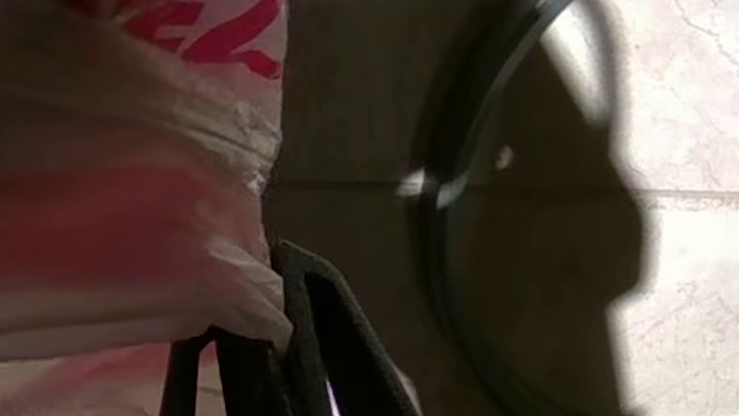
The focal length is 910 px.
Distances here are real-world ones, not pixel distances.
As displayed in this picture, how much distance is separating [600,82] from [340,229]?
4.45 inches

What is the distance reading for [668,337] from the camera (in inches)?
16.75

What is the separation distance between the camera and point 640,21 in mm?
372

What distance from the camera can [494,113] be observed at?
374mm

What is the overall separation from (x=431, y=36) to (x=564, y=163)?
0.247 ft

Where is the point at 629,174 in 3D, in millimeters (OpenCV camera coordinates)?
(100, -12, 394)

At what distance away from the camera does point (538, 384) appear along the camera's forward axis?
425 mm

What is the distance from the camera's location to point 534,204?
391 mm

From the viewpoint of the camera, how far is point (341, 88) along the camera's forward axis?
0.363 m

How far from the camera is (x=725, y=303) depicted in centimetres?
42.4

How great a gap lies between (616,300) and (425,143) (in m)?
0.112

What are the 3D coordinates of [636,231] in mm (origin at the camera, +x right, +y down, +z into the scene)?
(106, 11, 404)

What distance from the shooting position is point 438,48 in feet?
1.194

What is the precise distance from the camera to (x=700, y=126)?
392 millimetres

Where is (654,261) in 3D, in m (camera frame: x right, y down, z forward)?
(0.116, 0.024, 0.410)

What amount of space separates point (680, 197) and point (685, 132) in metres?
0.027
